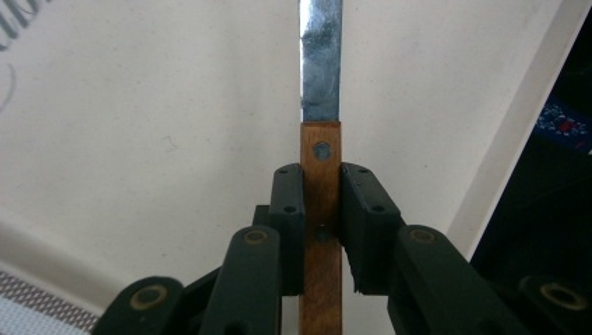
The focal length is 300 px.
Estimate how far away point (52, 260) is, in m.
0.114
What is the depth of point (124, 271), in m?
0.119
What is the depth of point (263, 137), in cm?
13.5
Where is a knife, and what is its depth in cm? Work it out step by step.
Position in the image: (321, 105)
Edges: (302, 167), (338, 167)
Size in pixels = 338 - 302 = 36 px
Actual size: about 1.1 cm
Depth = focal length * actual size / size in pixels = 300 * 1.1 / 36 = 9.2 cm
